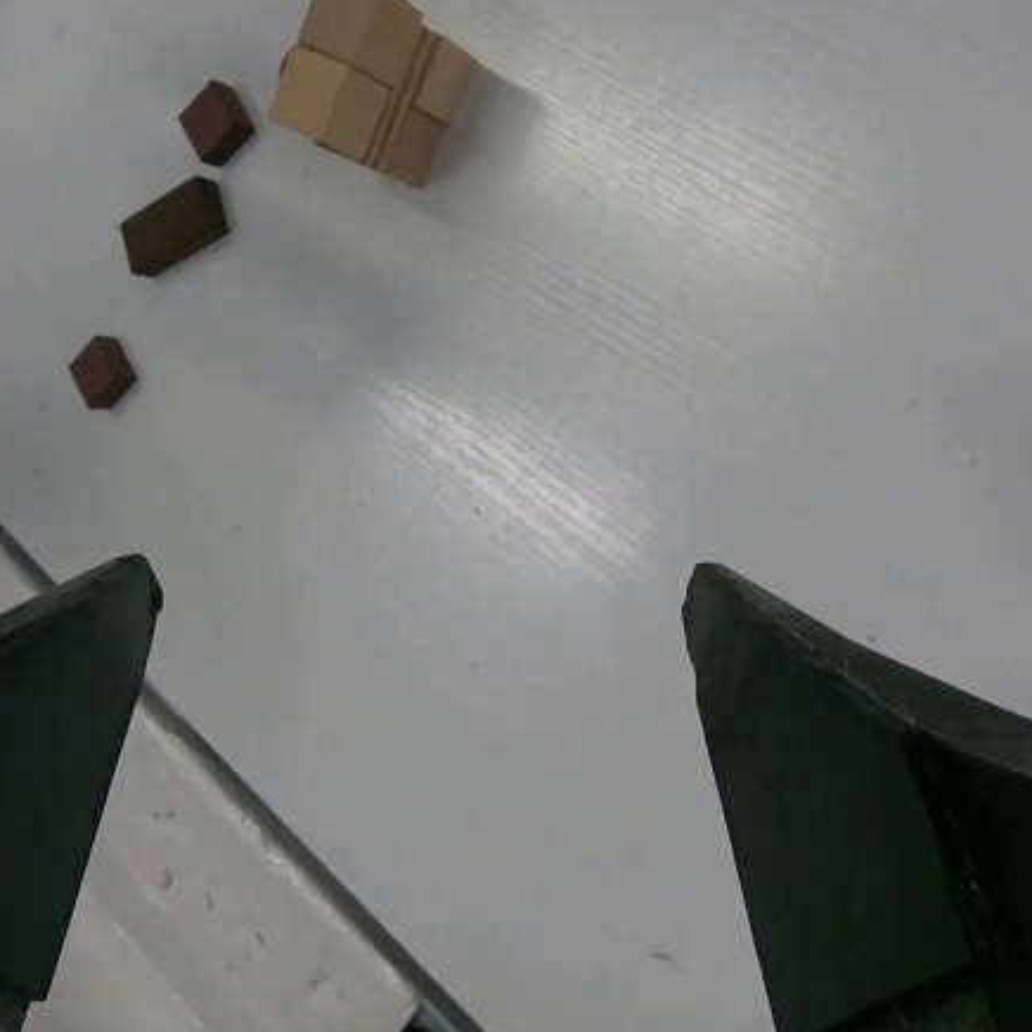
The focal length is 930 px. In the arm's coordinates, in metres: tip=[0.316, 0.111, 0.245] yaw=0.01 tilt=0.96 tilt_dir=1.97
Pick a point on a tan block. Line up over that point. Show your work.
Tan block: pixel (360, 24)
Spot straight below the gripper: (733, 505)
Gap right in the picture ≈ -0.119 m
Gap up in the picture ≈ 0.178 m
Picture right, in the arm's axes = (cos(yaw), sin(yaw)) = (cos(0.01), sin(0.01)) = (1.000, 0.010)
Picture up, in the arm's axes = (-sin(yaw), cos(yaw)) = (-0.010, 1.000)
Move = gap right × picture right + gap up × picture up = -0.119 × (1.000, 0.010) + 0.178 × (-0.010, 1.000) = (-0.121, 0.177) m
Target = tip + move = (0.316, 0.111) + (-0.121, 0.177) = (0.195, 0.288) m
Distance to move = √((-0.121)² + 0.177²) = 0.214 m
Lined up before the move (within 0.02 m)? 0.214 ≥ 0.02, so no
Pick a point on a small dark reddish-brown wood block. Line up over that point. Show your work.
Small dark reddish-brown wood block: pixel (102, 368)
Spot straight below the gripper: (733, 505)
Gap right in the picture ≈ -0.331 m
Gap up in the picture ≈ 0.065 m
Picture right, in the arm's axes = (cos(yaw), sin(yaw)) = (cos(0.01), sin(0.01)) = (1.000, 0.010)
Picture up, in the arm's axes = (-sin(yaw), cos(yaw)) = (-0.010, 1.000)
Move = gap right × picture right + gap up × picture up = -0.331 × (1.000, 0.010) + 0.065 × (-0.010, 1.000) = (-0.332, 0.062) m
Target = tip + move = (0.316, 0.111) + (-0.332, 0.062) = (-0.016, 0.173) m
Distance to move = √((-0.332)² + 0.062²) = 0.338 m
Lined up before the move (within 0.02 m)? 0.338 ≥ 0.02, so no
